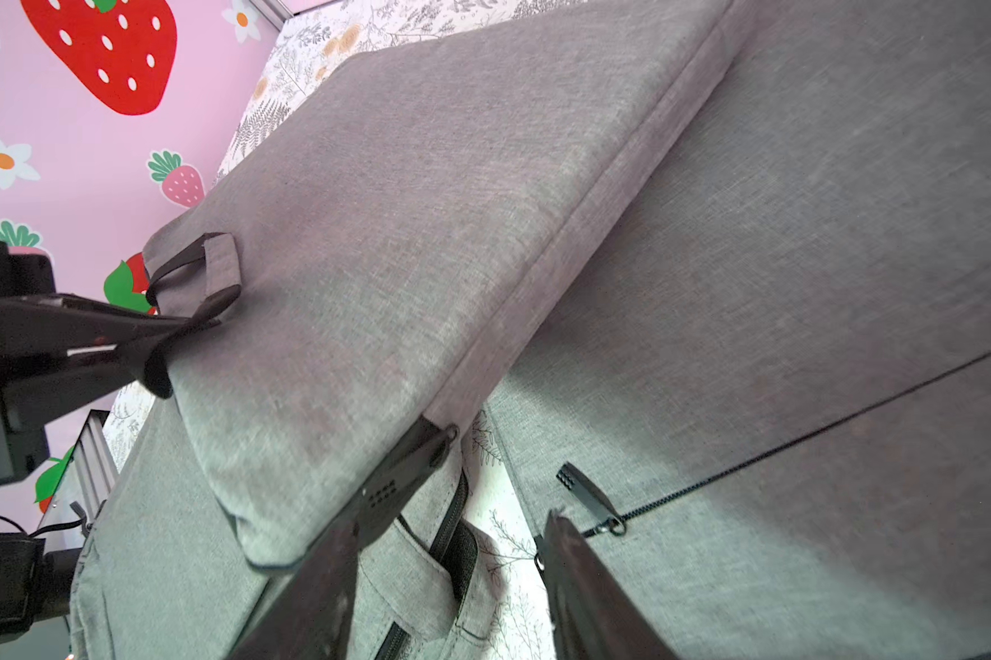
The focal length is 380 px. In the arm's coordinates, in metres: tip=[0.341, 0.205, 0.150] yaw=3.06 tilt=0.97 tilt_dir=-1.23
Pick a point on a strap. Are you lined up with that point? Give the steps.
Strap: pixel (212, 248)
Spot straight below the gripper: (561, 525)
Offset right in the image ≈ -0.143 m
Offset up in the image ≈ 0.125 m
Image right, in the arm's axes = (cos(yaw), sin(yaw)) = (cos(3.06), sin(3.06)) = (-0.997, 0.082)
Image up, in the arm's axes = (-sin(yaw), cos(yaw)) = (-0.082, -0.997)
Move = offset right × image right + offset up × image up = -0.143 × (-0.997, 0.082) + 0.125 × (-0.082, -0.997) = (0.132, -0.136) m
Goal = tip + move = (0.341, 0.205) + (0.132, -0.136) = (0.473, 0.069) m
Length of the move = √(0.132² + (-0.136)²) = 0.190 m
Lined up (within 0.02 m)? 0.190 ≥ 0.02, so no
